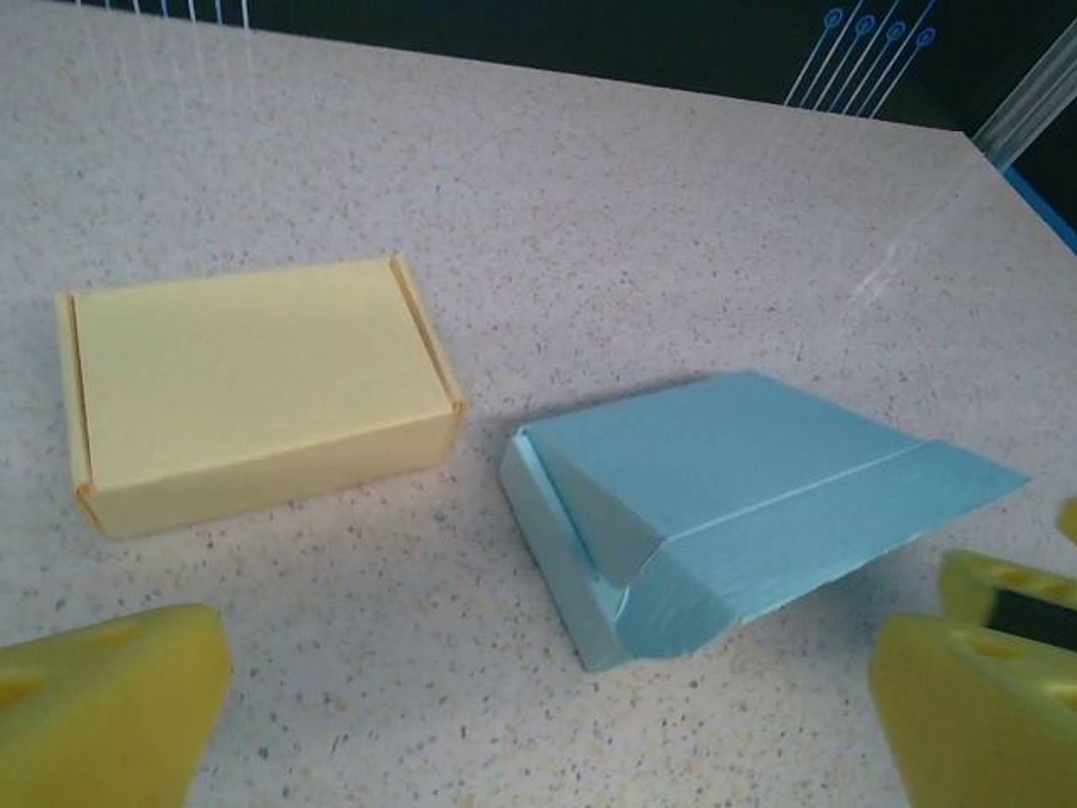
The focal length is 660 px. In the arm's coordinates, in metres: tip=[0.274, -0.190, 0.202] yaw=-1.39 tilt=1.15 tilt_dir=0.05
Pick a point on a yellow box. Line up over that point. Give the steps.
Yellow box: pixel (253, 388)
Spot straight below the gripper: (407, 802)
Error right in the image ~ -0.088 m
Error up in the image ~ 0.140 m
Image right, in the arm's axes = (cos(yaw), sin(yaw)) = (cos(-1.39), sin(-1.39)) = (0.180, -0.984)
Image up, in the arm's axes = (-sin(yaw), cos(yaw)) = (0.984, 0.180)
Move = error right * image right + error up * image up = -0.088 * (0.180, -0.984) + 0.140 * (0.984, 0.180) = (0.122, 0.112) m
New position = tip + move = (0.274, -0.190) + (0.122, 0.112) = (0.396, -0.078) m
Distance to move = sqrt(0.122**2 + 0.112**2) = 0.166 m
Already lined up (within 0.02 m)? 0.166 >= 0.02, so no
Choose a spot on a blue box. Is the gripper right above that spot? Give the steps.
Blue box: pixel (741, 497)
Spot straight below the gripper: (407, 802)
Error right in the image ~ 0.099 m
Error up in the image ~ 0.091 m
Image right, in the arm's axes = (cos(yaw), sin(yaw)) = (cos(-1.39), sin(-1.39)) = (0.180, -0.984)
Image up, in the arm's axes = (-sin(yaw), cos(yaw)) = (0.984, 0.180)
Move = error right * image right + error up * image up = 0.099 * (0.180, -0.984) + 0.091 * (0.984, 0.180) = (0.107, -0.081) m
New position = tip + move = (0.274, -0.190) + (0.107, -0.081) = (0.381, -0.271) m
Distance to move = sqrt(0.107**2 + (-0.081)**2) = 0.134 m
Lined up (within 0.02 m)? 0.134 >= 0.02, so no
